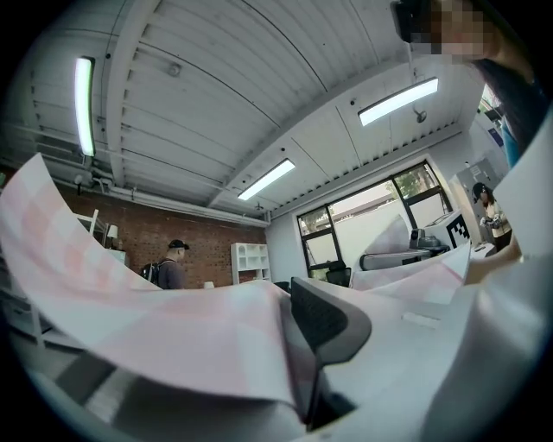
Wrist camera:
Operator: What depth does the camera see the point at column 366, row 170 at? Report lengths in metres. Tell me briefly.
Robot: That's 2.35 m.
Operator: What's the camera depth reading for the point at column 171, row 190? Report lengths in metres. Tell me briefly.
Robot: That's 2.25 m.
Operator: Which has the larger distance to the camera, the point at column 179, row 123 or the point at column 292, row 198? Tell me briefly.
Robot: I think the point at column 292, row 198.
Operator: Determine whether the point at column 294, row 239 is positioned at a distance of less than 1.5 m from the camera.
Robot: No
